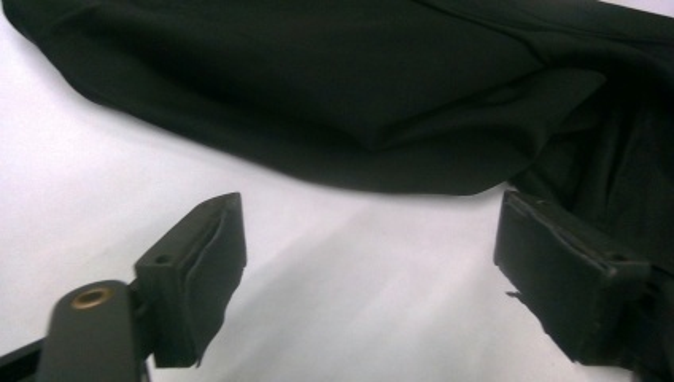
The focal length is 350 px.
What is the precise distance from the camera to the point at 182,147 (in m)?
0.146

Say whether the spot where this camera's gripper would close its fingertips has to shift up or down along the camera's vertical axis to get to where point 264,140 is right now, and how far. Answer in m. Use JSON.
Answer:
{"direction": "up", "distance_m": 0.028}

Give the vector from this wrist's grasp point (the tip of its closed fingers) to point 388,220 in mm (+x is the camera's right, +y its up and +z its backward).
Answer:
(11, -6, -28)

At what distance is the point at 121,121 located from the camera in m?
0.151

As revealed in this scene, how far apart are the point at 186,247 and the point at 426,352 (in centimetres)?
9.1

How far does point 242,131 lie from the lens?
0.489 feet

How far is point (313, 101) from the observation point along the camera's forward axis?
14.9cm

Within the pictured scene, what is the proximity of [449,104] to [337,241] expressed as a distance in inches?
3.43

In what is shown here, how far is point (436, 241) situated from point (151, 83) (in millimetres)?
142

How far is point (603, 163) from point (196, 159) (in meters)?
0.193

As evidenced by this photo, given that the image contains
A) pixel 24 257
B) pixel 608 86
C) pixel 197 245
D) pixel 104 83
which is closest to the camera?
pixel 197 245

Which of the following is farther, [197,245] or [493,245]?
[493,245]

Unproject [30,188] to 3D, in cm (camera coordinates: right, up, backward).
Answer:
(-11.8, 0.1, -13.2)

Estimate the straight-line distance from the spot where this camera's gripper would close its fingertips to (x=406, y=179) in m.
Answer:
0.036

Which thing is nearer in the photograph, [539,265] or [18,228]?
[539,265]

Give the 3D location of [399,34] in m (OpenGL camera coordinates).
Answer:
(0.033, 0.081, -0.178)

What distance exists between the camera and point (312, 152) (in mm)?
145

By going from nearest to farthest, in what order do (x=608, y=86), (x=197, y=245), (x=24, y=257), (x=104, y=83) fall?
(x=197, y=245) < (x=24, y=257) < (x=104, y=83) < (x=608, y=86)

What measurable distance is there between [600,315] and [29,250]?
16.7 cm

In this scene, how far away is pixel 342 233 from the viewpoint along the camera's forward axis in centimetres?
13.6

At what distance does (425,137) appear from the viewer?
0.509 ft

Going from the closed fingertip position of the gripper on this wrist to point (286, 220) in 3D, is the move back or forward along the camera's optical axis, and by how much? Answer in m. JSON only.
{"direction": "forward", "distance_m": 0.024}

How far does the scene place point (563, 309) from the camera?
0.225 ft

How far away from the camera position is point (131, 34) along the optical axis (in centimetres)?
15.0

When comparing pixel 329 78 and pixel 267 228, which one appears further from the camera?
pixel 329 78

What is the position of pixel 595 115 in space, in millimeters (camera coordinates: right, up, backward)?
(139, 40, -183)

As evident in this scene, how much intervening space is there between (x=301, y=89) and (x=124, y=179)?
0.081 metres
